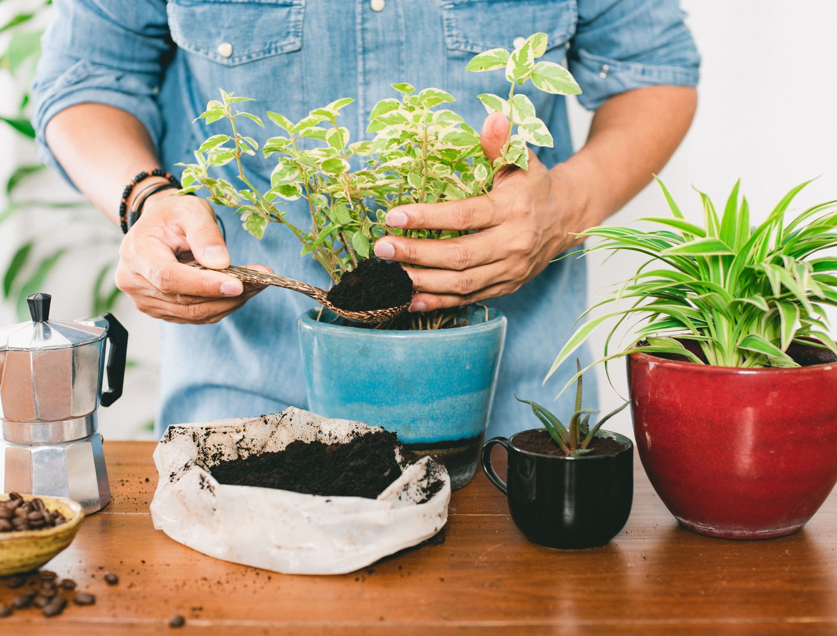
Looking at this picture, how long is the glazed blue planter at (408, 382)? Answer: 15.0 cm
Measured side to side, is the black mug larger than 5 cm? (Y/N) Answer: Y
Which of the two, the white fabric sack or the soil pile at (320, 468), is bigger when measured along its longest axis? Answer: the white fabric sack
